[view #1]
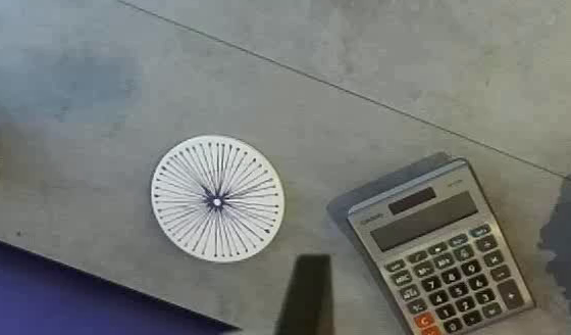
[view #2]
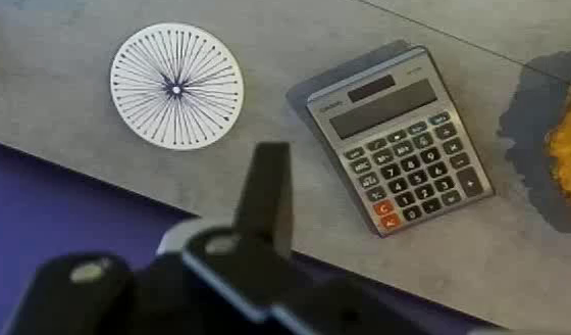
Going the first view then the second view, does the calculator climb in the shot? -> yes
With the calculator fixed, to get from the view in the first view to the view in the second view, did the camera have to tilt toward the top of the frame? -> no
